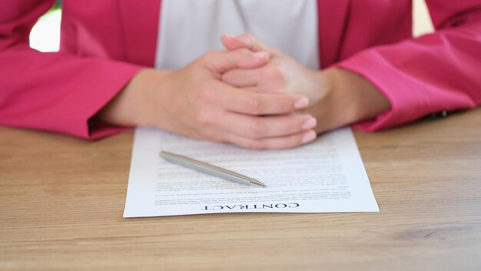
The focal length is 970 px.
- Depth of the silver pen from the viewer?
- 85.4 cm
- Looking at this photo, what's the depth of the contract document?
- 86.2 cm
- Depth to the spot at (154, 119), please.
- 93.6 cm
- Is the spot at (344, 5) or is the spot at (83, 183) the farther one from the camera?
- The spot at (344, 5)
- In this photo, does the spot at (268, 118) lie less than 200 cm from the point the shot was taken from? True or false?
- True
